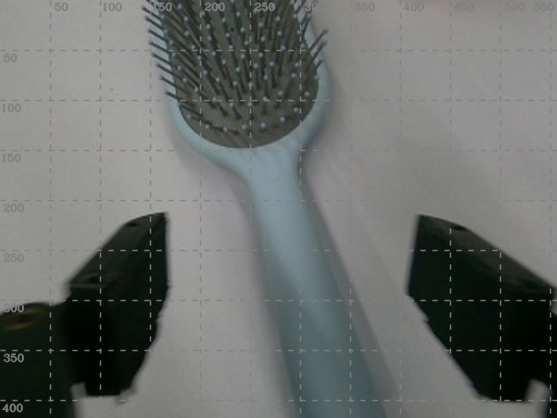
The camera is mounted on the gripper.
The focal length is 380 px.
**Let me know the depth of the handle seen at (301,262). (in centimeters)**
Close to 15.2cm.

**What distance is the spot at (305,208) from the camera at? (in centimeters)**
Around 16.1cm.

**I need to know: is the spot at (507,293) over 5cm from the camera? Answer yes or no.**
Yes.

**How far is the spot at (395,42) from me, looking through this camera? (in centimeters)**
18.9cm or so.

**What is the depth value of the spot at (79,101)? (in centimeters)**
It's roughly 18.7cm from the lens.

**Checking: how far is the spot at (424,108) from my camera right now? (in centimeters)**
About 18.0cm from the camera.

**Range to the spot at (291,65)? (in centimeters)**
The camera is 15.6cm from the spot at (291,65).

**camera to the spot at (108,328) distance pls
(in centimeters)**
The depth is 6.4cm.

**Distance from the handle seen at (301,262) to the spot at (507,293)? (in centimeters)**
Straight line: 9.0cm.

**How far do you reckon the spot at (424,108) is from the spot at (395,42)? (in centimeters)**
About 3.8cm.

